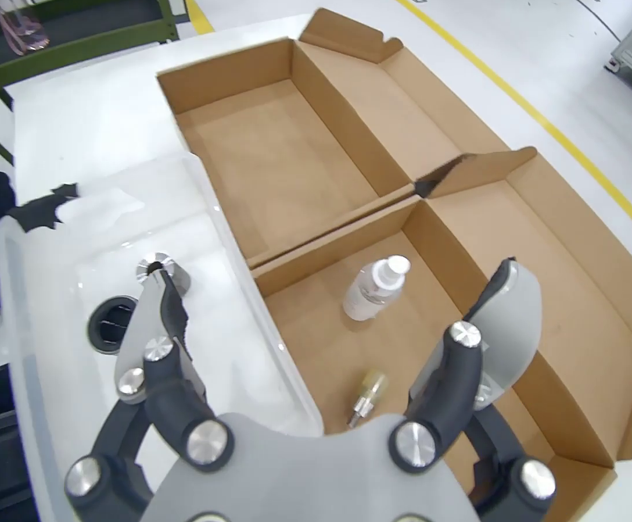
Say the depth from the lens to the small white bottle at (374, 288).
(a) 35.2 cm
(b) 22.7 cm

(b)

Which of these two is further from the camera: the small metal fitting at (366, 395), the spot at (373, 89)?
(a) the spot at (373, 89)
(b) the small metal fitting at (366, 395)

(a)

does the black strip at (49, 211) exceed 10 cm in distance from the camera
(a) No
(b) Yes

(b)

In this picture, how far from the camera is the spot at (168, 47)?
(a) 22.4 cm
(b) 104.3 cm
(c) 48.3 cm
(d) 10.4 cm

(c)

